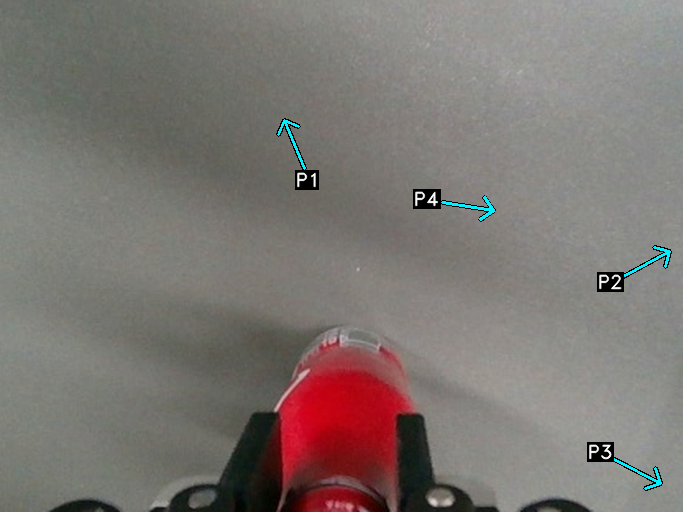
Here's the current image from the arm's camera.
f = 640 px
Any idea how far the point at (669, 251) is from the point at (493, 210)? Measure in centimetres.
Roughly 9.0 centimeters.
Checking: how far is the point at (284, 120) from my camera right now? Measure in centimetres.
It's 30.7 centimeters away.
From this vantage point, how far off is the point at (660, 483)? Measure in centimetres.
It's roughly 31.0 centimeters from the lens.
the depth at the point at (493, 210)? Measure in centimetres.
30.7 centimeters or so.
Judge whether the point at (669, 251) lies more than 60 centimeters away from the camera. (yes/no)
No.
